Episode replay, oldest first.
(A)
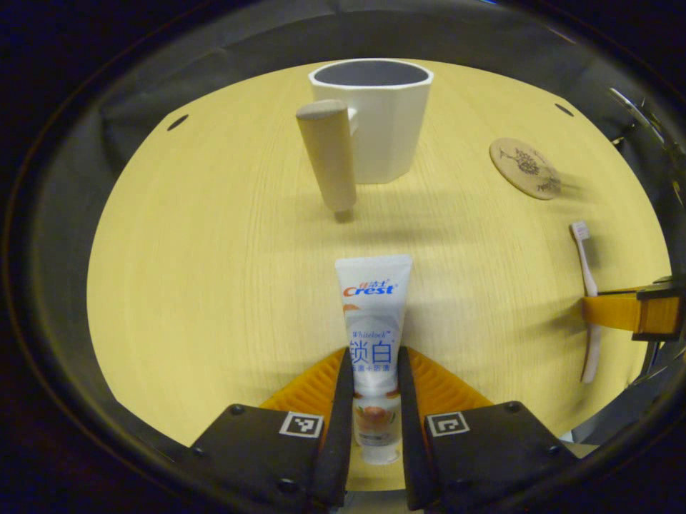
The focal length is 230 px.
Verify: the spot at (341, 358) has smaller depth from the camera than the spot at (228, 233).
yes

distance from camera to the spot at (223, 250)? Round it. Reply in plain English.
18cm or so.

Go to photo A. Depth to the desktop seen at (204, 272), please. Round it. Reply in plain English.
That's 17cm.

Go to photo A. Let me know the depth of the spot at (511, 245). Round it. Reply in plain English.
Looks like 15cm.

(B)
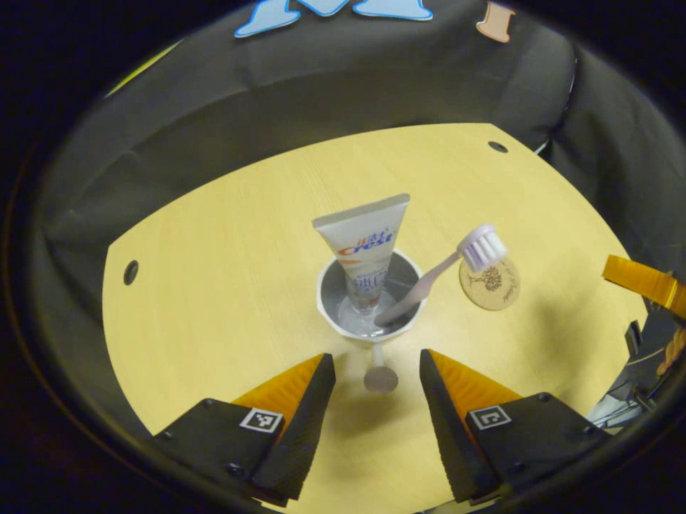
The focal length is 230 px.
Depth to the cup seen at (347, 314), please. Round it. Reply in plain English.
Roughly 25cm from the viewpoint.

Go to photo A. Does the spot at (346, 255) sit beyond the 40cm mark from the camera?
no

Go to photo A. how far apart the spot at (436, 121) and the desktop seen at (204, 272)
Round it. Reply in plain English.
Looks like 31cm.

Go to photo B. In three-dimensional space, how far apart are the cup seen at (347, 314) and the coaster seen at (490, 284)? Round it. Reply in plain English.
Straight line: 19cm.

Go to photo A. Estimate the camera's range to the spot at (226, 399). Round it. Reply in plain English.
About 13cm from the camera.

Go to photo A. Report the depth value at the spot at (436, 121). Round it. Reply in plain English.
Estimated at 21cm.

